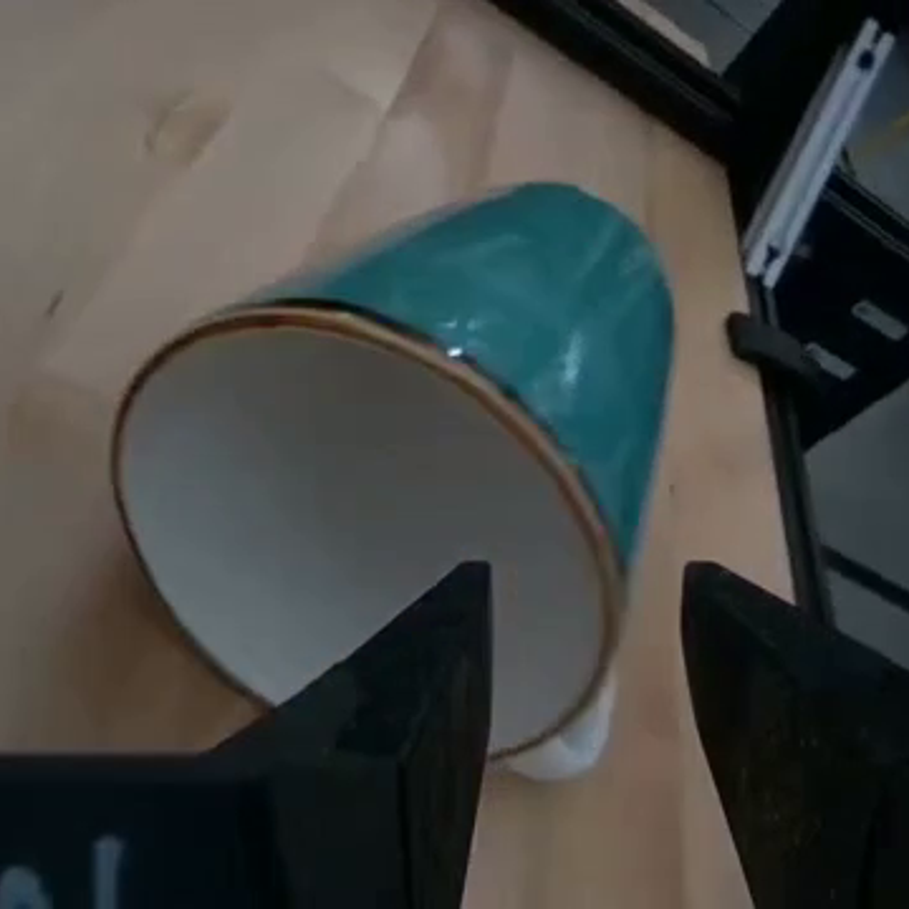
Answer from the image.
In the horizontal range covered by the handle at pixel <576, 758> and the teal mug at pixel <392, 425>, is the teal mug at pixel <392, 425> at the right or left end?
Answer:
Left.
Moving your eyes upward from the bottom of the picture, which do you hit first: the handle at pixel <576, 758> or the teal mug at pixel <392, 425>?
Answer:
The handle.
To drag a cursor across this photo from the teal mug at pixel <392, 425> to the handle at pixel <576, 758>, which way would you move the mouse, right or left?
Answer:
Right.
